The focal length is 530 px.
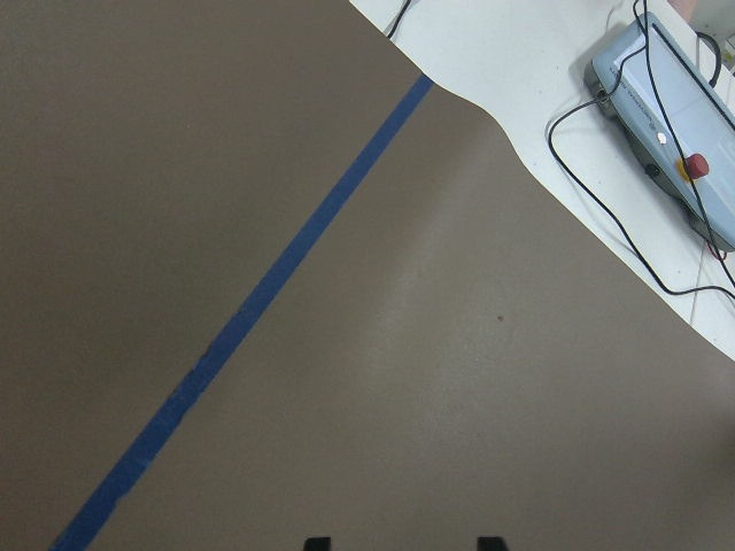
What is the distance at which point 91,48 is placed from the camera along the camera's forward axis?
0.815ft

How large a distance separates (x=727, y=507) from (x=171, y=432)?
0.371 m

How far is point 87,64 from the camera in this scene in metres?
0.245

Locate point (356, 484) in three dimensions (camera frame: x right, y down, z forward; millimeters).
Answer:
(-5, 94, 243)

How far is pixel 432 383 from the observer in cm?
28.0

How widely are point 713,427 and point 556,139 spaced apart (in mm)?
334

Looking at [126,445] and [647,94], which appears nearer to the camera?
[126,445]

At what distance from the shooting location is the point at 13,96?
0.737ft

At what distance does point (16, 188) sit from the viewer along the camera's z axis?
0.214 metres

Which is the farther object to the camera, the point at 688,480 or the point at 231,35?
the point at 688,480

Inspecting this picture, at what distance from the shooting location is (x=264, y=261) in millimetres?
256

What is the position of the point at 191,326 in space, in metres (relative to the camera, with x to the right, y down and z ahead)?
(-0.076, 0.021, 0.230)

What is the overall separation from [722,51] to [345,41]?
2.962ft

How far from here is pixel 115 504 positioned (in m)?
0.196

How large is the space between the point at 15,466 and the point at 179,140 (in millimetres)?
153

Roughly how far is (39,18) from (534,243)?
0.979 ft

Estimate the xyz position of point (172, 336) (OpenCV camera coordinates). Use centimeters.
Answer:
(-8.2, 2.5, 22.5)

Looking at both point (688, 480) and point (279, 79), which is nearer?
point (279, 79)

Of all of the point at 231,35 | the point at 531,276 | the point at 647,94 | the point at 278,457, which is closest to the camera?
the point at 278,457

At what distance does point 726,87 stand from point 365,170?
0.835m

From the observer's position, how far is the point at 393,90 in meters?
0.336

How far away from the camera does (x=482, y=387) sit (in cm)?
29.6

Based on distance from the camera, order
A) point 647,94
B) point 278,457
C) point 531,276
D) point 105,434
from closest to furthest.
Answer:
1. point 105,434
2. point 278,457
3. point 531,276
4. point 647,94
